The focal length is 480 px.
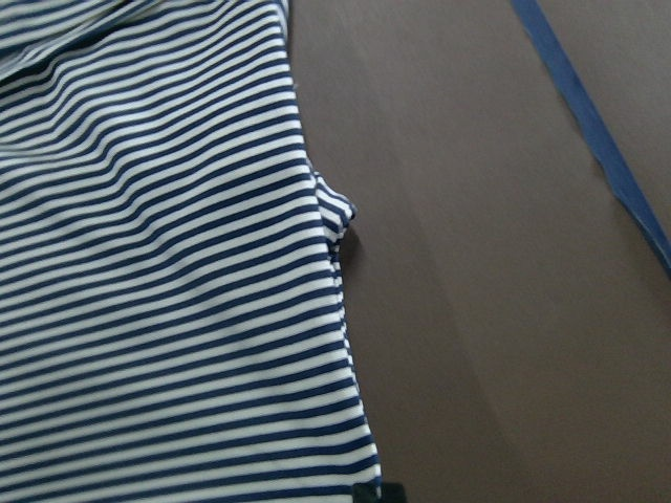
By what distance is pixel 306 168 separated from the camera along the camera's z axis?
19.4cm

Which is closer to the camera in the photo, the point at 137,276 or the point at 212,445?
the point at 212,445

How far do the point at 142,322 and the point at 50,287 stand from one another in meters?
0.047

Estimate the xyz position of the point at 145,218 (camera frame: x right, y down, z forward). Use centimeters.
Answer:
(-8.3, -1.4, 21.1)

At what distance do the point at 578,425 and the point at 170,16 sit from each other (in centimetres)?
24.9

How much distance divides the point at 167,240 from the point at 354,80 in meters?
0.107

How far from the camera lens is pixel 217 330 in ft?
0.636

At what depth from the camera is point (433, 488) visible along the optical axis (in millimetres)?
180

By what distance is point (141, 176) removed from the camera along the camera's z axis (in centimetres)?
21.3

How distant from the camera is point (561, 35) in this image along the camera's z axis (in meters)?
0.205

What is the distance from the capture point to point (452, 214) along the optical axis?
0.197m

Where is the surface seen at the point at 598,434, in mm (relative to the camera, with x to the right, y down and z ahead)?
(95, 67, 176)

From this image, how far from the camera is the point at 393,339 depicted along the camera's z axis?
191 mm

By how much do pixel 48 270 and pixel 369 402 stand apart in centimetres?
15.2

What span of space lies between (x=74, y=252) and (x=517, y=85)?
20.5 cm

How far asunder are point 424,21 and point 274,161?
0.093m

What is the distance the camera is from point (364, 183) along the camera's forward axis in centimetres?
20.4

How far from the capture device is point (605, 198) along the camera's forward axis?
0.625ft

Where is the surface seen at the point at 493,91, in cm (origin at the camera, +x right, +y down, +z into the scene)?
(6.6, -6.7, 20.4)

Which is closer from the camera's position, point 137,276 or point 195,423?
point 195,423
